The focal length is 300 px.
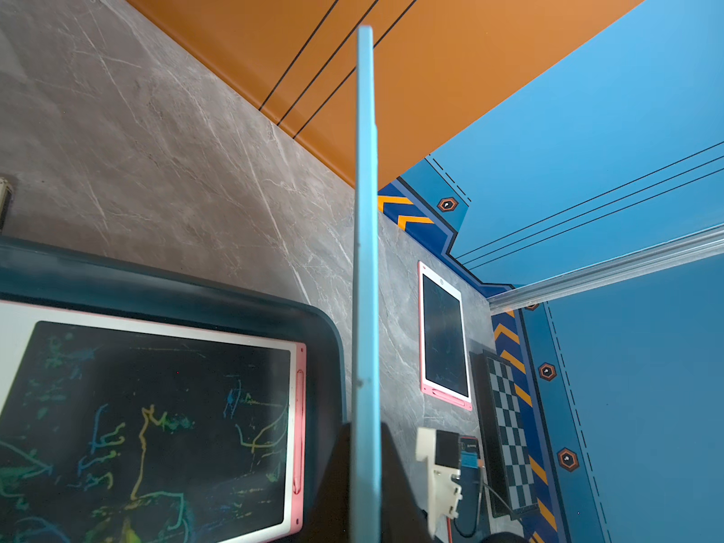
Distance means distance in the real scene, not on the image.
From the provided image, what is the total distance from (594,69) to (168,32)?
2.107 feet

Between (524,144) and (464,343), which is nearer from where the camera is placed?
(524,144)

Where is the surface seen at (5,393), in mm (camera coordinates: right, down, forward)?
(-259, 83, 225)

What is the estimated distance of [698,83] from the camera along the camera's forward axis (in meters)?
0.452

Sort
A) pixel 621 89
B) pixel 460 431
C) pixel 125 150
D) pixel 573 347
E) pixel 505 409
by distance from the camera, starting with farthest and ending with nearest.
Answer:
pixel 573 347
pixel 505 409
pixel 460 431
pixel 621 89
pixel 125 150

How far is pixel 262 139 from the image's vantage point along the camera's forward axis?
0.499 m

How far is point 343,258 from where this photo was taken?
547 mm

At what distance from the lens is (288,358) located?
38.7 centimetres

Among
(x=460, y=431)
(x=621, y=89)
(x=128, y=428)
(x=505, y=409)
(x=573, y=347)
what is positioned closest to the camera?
(x=128, y=428)

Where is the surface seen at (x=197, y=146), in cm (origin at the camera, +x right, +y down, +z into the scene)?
(-22.1, -15.7, 40.9)

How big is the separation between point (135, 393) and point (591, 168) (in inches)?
30.68

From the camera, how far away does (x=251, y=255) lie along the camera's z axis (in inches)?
16.46

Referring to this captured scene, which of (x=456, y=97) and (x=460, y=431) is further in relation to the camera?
(x=460, y=431)

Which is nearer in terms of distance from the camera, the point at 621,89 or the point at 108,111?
the point at 108,111

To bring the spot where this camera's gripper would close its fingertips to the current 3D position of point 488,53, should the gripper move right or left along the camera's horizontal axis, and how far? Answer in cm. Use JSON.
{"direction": "right", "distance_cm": 18.6}

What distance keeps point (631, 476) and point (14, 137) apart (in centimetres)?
110.0

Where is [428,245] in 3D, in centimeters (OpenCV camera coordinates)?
(17.9, -6.5, 82.0)

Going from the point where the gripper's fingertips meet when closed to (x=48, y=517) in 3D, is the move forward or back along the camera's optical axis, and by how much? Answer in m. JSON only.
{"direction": "forward", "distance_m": 0.125}

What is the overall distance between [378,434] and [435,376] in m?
0.607

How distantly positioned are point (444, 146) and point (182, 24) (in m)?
0.456

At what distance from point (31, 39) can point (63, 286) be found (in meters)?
0.268

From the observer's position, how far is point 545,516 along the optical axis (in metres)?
0.721

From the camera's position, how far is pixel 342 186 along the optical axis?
61.4 centimetres

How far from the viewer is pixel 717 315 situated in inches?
25.44

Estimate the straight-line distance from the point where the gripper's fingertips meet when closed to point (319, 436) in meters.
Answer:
0.329

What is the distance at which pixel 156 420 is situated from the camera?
28.1 cm

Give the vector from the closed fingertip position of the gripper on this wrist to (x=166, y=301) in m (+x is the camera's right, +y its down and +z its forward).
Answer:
(-0.192, -0.022, 0.204)
